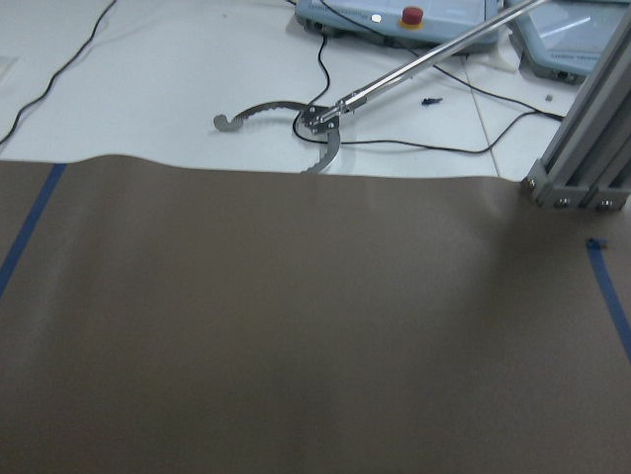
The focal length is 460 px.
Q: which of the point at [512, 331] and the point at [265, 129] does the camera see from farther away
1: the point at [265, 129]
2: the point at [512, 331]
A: 1
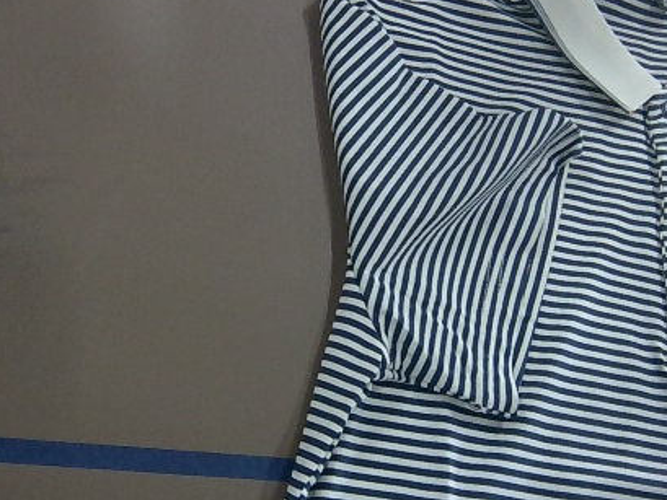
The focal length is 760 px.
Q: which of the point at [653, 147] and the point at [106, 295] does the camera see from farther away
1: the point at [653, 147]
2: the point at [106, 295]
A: 1
